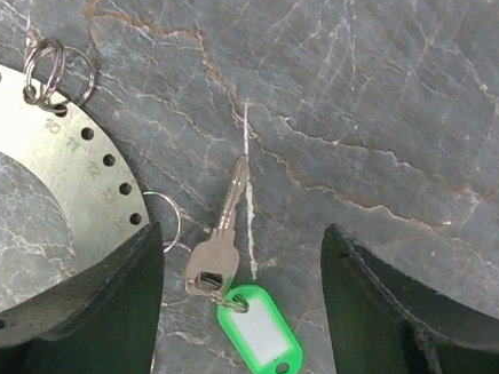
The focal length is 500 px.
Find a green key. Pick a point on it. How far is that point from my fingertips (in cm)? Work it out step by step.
Where the fingertips would meet: pixel (241, 233), depth ≈ 15.0 cm
Green key: pixel (258, 329), depth ≈ 19.2 cm
Ahead = object depth − fingertip depth = 19.2 − 15.0 = 4.2 cm
Right of the fingertips ≈ 0.6 cm
Down from the fingertips ≈ 4.2 cm
Straight-line distance = √(ahead² + right² + down²) = √(4.2² + 0.6² + 4.2²) = 6.0 cm
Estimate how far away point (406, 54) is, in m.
0.195
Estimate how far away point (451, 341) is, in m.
0.063
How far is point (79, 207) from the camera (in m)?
0.172
